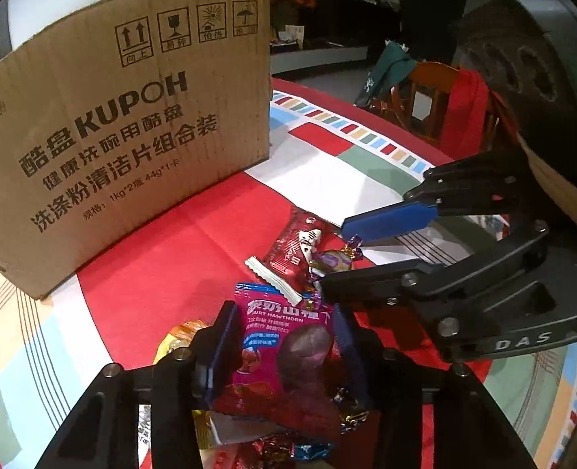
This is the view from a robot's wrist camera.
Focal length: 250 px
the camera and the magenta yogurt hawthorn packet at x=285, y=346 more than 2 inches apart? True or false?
True
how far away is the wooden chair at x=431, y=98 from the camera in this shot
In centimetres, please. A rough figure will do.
41 centimetres
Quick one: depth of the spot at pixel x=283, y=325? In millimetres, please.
105 millimetres
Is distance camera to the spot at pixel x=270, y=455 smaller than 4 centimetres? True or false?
False
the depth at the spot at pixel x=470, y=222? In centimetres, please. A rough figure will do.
18 centimetres
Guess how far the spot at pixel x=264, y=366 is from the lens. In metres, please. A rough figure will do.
0.09 metres
